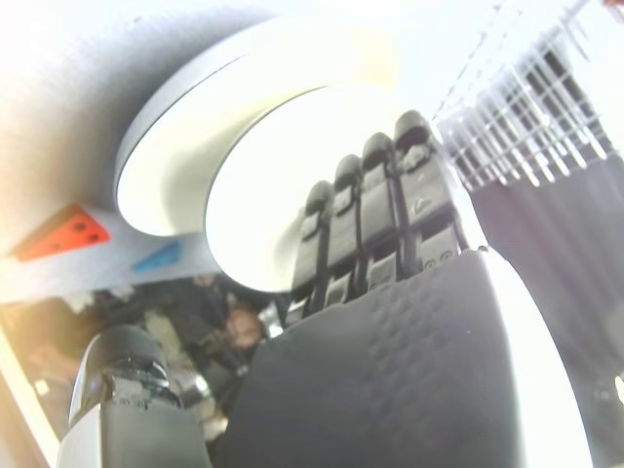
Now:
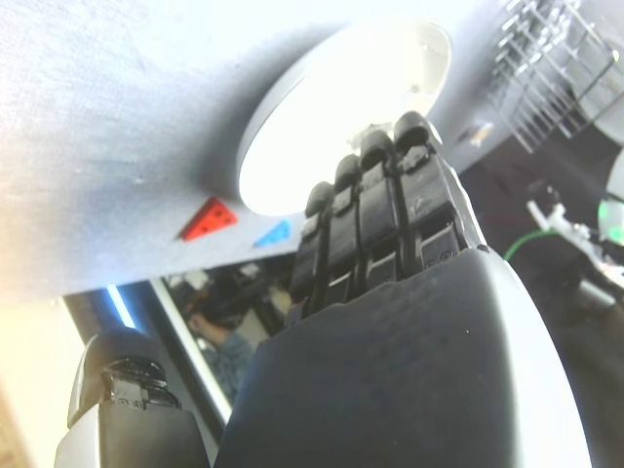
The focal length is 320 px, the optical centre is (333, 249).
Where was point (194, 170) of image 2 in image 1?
[46, 160]
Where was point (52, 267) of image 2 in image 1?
out of view
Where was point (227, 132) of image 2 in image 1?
[108, 114]
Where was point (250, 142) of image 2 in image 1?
[143, 132]
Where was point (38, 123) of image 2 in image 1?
out of view
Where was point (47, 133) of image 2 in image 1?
out of view
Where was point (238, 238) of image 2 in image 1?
[108, 259]
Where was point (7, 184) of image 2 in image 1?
out of view
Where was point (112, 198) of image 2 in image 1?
out of view
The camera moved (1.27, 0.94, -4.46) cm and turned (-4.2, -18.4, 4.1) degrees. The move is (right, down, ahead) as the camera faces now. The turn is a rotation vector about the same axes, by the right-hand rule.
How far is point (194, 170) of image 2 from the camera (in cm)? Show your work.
Same point in image 1: (46, 160)
Lens distortion: small
With the camera's turn undone = (46, 160) rotated by (4.2, 18.4, -4.1) degrees = (186, 168)
Parallax in x = 186 - 194 = -8 px, too small to triangulate
Depth by eye ≈ 21.8 cm
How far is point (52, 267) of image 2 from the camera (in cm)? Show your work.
Same point in image 1: out of view, so can't triangulate
Depth by eye ≈ 21.1 cm
